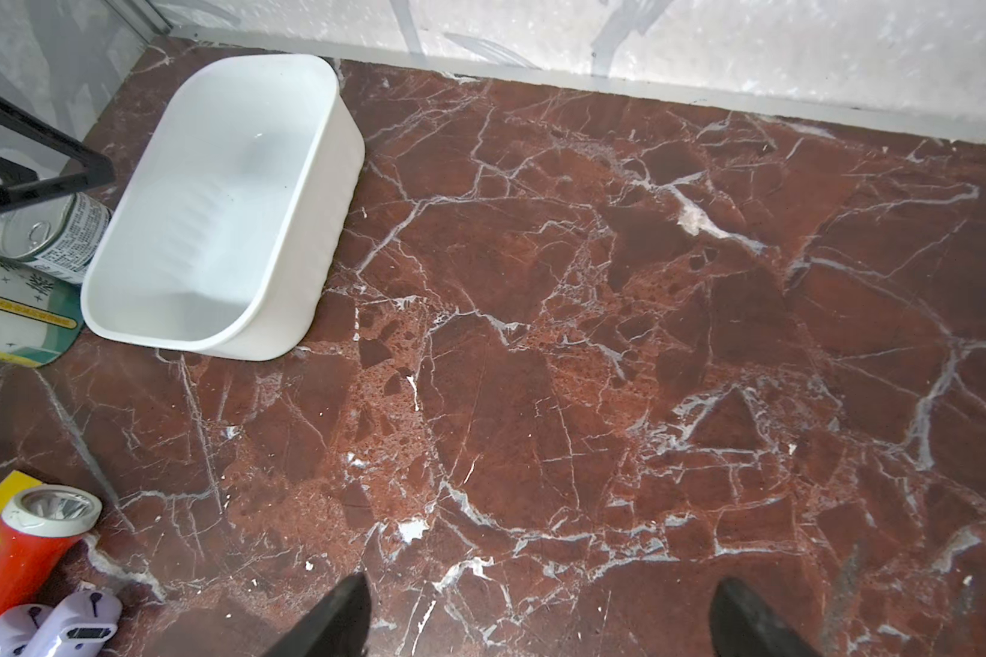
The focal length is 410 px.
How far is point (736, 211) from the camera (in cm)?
30.6
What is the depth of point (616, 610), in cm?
24.6
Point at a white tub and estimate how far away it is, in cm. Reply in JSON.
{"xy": [215, 251], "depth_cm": 38.5}
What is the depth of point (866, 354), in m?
0.264
